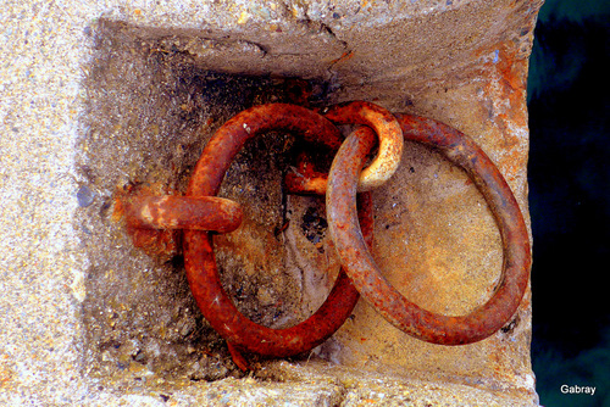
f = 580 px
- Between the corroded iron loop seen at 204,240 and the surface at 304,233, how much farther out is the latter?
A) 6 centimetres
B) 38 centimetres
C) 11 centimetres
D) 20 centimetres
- D)
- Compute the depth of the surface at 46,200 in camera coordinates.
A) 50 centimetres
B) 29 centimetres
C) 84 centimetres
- A)
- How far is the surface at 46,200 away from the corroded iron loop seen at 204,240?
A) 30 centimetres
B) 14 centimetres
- B)
